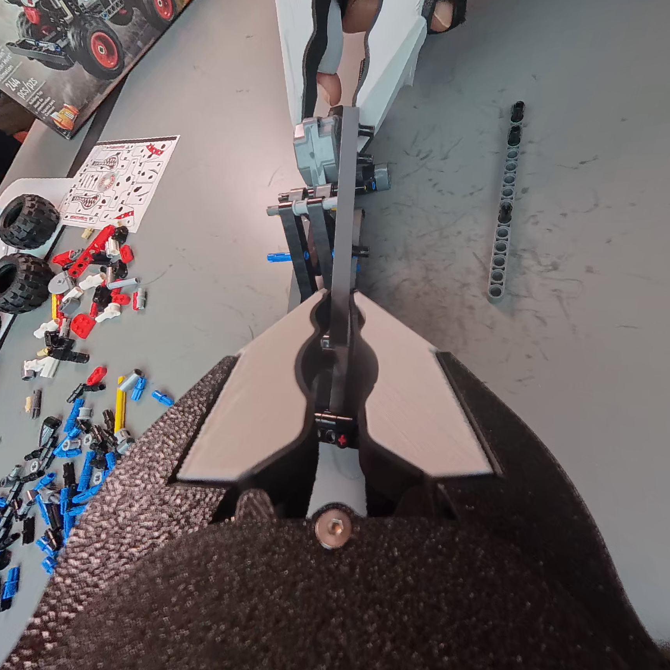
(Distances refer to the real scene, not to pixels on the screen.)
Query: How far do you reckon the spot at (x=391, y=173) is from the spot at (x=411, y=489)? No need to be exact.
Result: 19 cm.
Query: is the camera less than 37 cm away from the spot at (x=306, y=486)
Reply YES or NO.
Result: YES.
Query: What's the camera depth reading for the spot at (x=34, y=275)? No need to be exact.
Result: 29 cm.
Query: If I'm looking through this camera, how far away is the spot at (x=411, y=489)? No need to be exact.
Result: 6 cm.
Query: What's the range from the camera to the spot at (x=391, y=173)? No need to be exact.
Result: 20 cm.
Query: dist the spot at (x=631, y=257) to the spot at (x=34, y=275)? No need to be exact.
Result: 43 cm.
